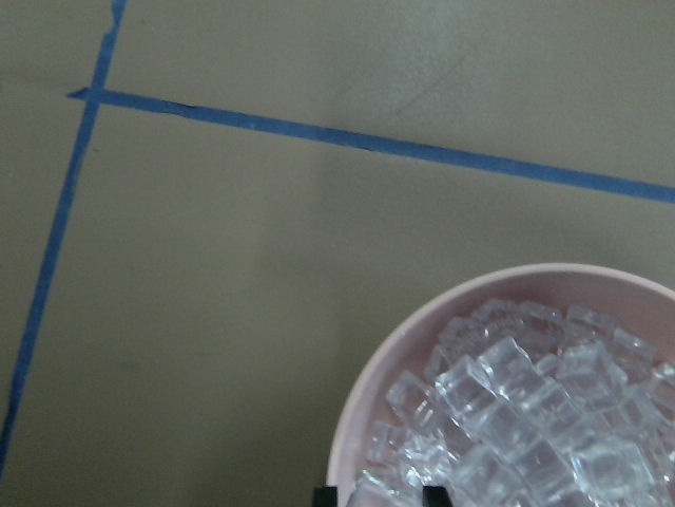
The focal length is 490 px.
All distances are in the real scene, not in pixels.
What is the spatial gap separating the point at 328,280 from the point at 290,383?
6.9 centimetres

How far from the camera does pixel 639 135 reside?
312 mm

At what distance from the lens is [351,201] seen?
0.318 metres

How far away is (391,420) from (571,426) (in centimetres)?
9.0

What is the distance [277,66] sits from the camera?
332 millimetres

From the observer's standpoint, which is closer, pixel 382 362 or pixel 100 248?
pixel 382 362

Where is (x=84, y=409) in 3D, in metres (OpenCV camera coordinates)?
(-0.163, 0.101, 0.313)

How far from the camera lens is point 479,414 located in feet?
0.796

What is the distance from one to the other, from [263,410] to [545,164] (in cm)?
23.8

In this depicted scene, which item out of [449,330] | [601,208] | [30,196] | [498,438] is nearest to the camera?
[498,438]

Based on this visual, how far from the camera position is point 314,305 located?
31.2 centimetres

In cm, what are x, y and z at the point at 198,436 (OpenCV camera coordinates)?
(-8.8, 11.6, 30.6)

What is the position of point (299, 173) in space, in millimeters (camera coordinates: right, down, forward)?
(-26, -52, 323)

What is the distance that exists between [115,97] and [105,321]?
0.153 meters

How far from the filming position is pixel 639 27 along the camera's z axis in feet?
1.052

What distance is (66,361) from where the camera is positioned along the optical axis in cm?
31.7

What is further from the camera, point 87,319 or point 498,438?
point 87,319

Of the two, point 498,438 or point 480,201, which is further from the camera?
point 480,201

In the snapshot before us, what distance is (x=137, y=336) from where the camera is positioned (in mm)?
316

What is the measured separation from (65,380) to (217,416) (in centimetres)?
10.3

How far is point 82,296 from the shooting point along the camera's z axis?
322mm

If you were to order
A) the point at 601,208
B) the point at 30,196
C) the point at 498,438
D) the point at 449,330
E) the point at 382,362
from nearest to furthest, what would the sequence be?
1. the point at 382,362
2. the point at 498,438
3. the point at 449,330
4. the point at 601,208
5. the point at 30,196

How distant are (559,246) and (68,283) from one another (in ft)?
1.049
